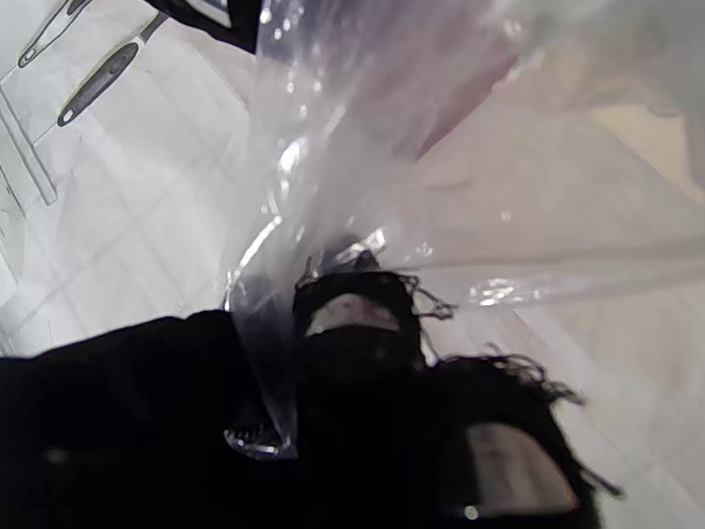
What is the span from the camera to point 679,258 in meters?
0.44

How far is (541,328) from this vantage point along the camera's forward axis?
45.2 cm

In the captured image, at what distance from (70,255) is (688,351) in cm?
60.4

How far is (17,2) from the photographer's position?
0.58m

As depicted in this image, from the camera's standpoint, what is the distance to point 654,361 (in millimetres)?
438

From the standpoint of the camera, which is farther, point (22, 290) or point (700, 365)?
point (22, 290)

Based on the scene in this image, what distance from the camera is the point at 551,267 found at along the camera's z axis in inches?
17.45

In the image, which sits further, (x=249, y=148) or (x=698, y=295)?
(x=249, y=148)

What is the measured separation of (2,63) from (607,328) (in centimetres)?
75.1

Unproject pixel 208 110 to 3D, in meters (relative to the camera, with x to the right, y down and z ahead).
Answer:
(-0.158, -0.169, 0.520)

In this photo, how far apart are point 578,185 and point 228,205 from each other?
1.044ft

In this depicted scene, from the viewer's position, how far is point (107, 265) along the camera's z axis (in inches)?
20.26

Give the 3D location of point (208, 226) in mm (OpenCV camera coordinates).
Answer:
(-154, -40, 502)

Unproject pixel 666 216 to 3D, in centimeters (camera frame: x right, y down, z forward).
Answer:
(24.3, -3.8, 42.5)

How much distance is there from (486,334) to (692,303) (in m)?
0.16

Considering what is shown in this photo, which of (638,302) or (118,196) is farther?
(118,196)

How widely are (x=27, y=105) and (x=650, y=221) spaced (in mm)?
678

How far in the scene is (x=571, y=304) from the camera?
452 millimetres

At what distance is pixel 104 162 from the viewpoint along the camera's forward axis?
0.54m

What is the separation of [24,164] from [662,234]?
0.67 meters

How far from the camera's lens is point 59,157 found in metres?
0.55
